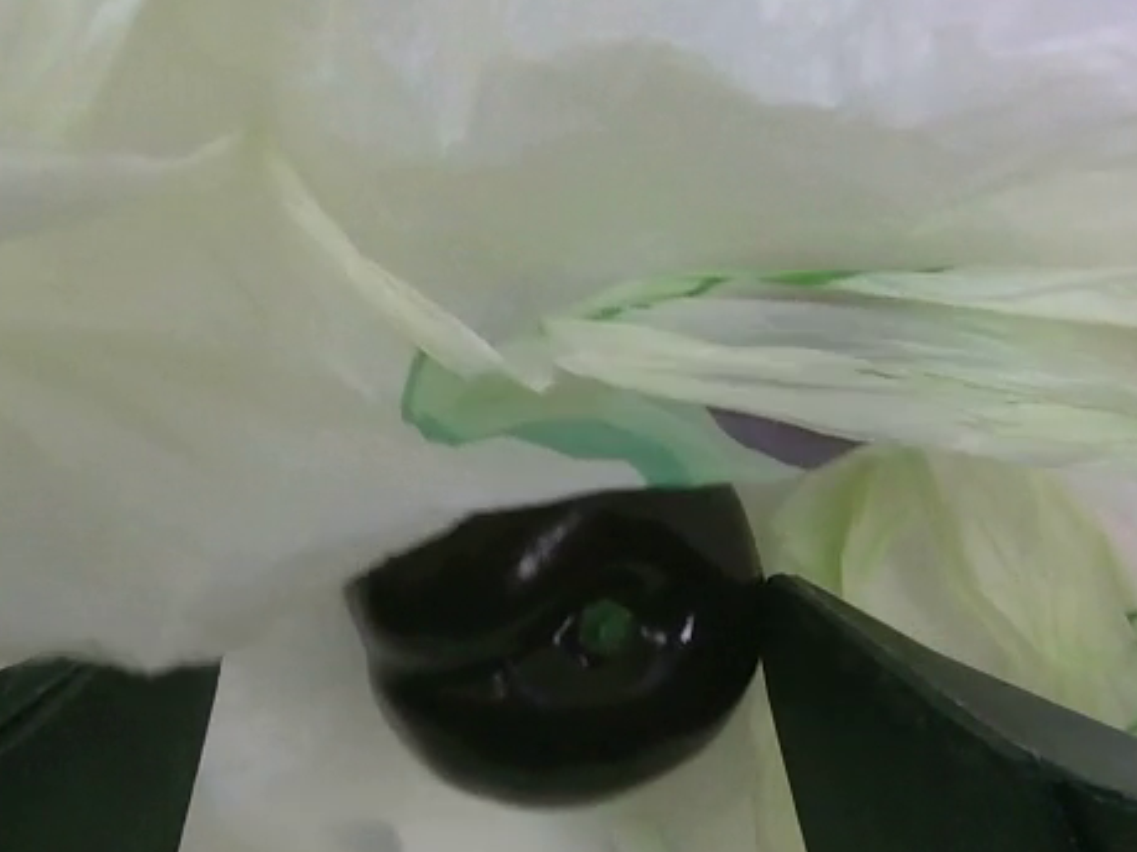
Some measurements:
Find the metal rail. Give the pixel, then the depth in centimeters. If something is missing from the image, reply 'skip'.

skip

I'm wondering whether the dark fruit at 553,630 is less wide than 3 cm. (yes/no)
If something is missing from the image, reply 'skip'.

no

